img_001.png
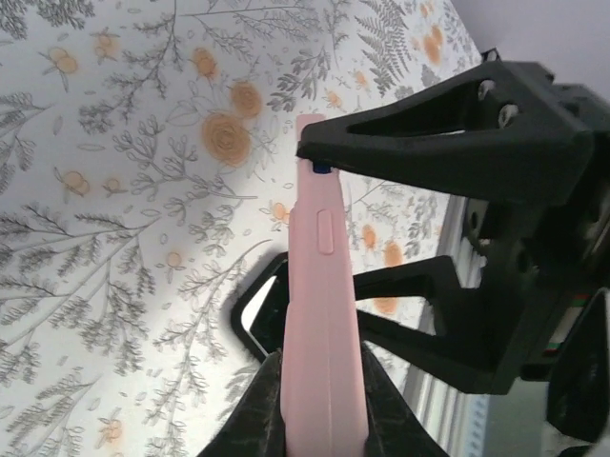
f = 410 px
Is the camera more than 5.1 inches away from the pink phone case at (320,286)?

No.

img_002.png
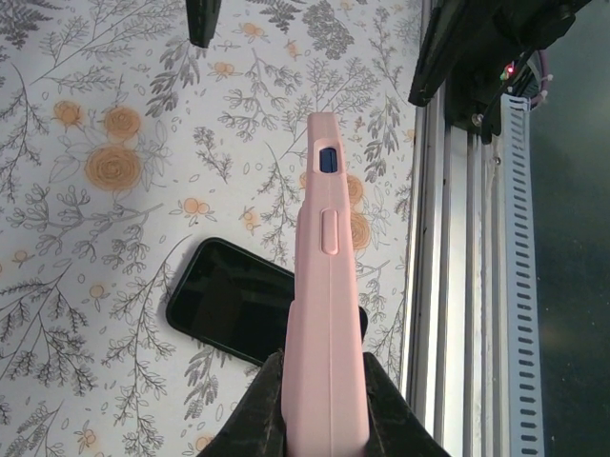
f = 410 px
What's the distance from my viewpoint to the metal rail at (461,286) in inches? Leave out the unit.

15.6

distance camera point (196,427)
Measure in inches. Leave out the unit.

11.5

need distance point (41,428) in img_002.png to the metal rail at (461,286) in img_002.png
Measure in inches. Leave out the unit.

13.9

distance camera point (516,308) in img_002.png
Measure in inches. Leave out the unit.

16.0

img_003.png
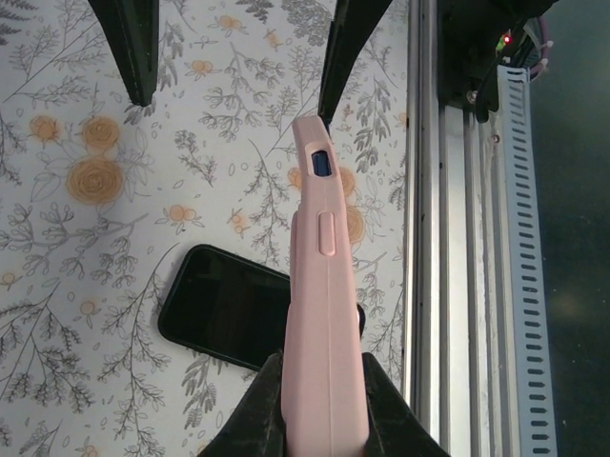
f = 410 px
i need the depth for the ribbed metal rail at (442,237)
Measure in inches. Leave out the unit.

15.5

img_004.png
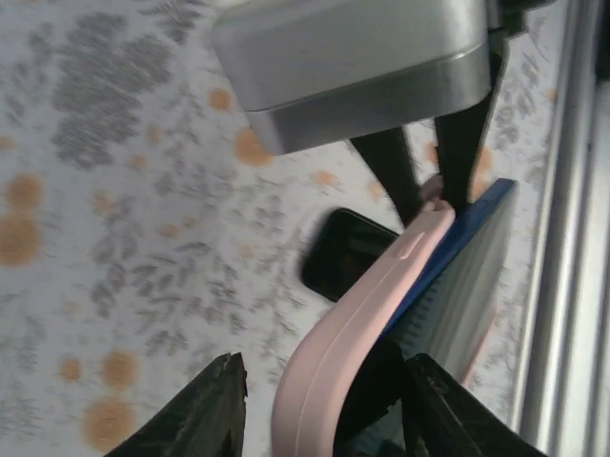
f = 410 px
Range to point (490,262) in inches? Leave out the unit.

5.9

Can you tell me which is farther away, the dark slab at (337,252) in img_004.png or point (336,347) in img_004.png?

dark slab at (337,252) in img_004.png

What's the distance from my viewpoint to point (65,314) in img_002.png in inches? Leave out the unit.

11.2

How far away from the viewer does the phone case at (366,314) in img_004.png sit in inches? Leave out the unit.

3.7

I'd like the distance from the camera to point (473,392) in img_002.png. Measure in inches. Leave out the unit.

14.4

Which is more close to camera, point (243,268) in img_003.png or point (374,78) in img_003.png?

point (243,268) in img_003.png

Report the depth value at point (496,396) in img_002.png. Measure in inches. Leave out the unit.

14.7

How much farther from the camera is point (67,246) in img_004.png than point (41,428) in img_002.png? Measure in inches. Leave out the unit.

3.5

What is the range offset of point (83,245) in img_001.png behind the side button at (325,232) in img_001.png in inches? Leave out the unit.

4.6

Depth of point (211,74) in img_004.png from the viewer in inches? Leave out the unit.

15.0

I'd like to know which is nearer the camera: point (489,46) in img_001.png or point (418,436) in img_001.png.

point (418,436) in img_001.png

